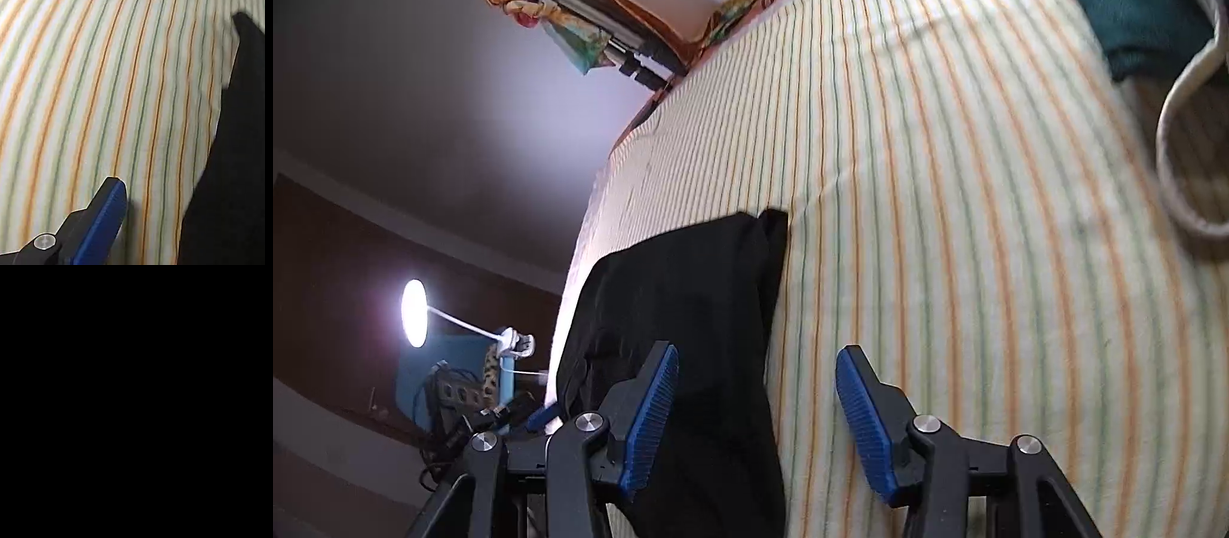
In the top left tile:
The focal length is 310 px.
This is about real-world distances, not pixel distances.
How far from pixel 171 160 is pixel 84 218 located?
7.8 cm

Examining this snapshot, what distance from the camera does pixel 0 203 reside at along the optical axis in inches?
4.69

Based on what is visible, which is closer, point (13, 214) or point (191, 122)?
point (13, 214)

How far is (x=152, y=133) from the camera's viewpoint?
16.2cm

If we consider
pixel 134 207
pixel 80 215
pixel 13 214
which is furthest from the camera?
pixel 134 207

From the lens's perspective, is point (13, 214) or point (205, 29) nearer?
point (13, 214)

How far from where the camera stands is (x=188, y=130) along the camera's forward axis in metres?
0.173

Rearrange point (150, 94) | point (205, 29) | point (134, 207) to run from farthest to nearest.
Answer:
1. point (205, 29)
2. point (150, 94)
3. point (134, 207)

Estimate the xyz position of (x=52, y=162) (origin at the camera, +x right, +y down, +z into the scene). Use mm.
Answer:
(-36, 14, 134)

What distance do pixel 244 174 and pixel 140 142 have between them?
0.064 meters

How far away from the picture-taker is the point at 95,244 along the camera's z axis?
89 millimetres

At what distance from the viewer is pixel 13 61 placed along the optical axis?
137 mm

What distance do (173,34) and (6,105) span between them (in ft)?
0.373

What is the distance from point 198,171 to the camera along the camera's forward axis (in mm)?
169

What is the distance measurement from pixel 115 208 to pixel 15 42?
91mm

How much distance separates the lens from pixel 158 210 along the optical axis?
150mm

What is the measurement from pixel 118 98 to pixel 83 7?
0.187 feet

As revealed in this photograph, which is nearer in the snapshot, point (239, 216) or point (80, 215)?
point (80, 215)

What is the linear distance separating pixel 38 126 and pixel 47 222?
0.138ft

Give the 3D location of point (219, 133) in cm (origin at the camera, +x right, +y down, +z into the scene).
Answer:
(5.2, 0.1, 17.8)

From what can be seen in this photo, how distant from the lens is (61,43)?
0.492 ft

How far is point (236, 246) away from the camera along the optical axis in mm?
150

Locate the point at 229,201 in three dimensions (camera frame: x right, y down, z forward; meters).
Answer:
(0.052, 0.039, 0.159)
